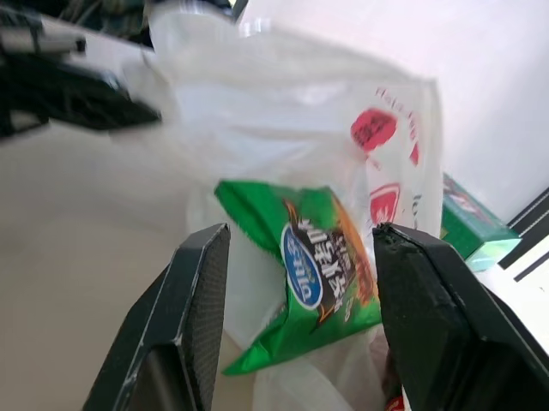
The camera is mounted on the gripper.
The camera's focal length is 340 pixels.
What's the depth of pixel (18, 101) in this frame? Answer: 17.7 centimeters
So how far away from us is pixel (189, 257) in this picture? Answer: 7.3 centimeters
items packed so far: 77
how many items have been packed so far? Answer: 77 items
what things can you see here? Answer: a green snack packet, a whitish plastic bag with red printing, a green box, and some black gripper parts.
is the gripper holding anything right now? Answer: doesn't look like it, the jaws are open
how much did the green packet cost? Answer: can't tell what it cost just from the photo.
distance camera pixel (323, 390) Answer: 18.8 centimeters
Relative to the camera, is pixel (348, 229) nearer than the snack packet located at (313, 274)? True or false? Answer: false
